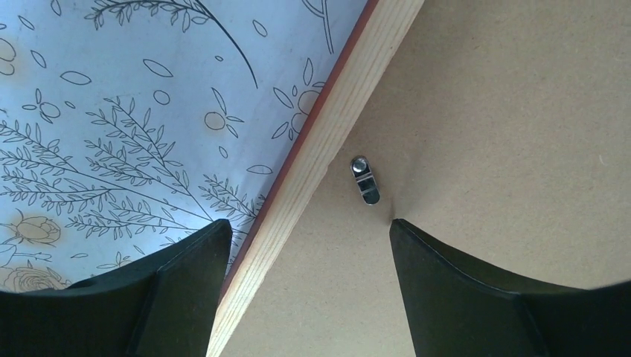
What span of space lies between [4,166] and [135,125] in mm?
62

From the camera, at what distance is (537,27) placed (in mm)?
127

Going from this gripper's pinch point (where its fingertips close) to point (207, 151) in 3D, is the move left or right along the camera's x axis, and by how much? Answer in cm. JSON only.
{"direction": "left", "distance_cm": 4.6}

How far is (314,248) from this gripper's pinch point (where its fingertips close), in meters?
0.022

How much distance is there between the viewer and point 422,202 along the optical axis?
0.535ft

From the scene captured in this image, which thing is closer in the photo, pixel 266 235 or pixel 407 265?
pixel 407 265

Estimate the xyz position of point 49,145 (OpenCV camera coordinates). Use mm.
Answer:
(-114, -16, 135)

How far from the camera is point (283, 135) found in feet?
0.464

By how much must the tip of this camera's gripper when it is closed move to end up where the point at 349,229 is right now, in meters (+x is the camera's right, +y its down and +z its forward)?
(0.018, 0.005, 0.013)

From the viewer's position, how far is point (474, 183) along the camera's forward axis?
160 mm

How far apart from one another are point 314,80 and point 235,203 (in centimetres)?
6.9

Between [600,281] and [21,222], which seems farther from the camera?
[600,281]

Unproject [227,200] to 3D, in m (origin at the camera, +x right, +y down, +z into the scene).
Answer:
(-0.043, 0.009, 0.155)

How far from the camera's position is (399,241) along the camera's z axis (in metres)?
0.135

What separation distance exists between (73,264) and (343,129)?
0.157 m

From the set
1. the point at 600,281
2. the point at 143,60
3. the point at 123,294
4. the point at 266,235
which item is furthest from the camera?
the point at 600,281

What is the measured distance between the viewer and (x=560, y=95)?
0.142 m

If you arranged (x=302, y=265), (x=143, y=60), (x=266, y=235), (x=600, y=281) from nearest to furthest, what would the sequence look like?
(x=143, y=60), (x=266, y=235), (x=302, y=265), (x=600, y=281)

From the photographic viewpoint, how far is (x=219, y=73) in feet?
0.415

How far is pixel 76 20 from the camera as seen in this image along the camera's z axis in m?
0.114

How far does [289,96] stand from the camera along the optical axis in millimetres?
133

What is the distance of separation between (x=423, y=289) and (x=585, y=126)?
4.71 inches

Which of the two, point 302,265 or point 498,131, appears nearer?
point 498,131

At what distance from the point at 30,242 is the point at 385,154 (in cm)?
18.0

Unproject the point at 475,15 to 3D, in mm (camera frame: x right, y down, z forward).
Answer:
(61, -65, 123)

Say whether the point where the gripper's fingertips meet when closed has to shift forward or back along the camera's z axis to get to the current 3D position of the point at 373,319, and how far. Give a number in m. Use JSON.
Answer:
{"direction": "forward", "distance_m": 0.043}

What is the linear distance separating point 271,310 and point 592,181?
186 mm
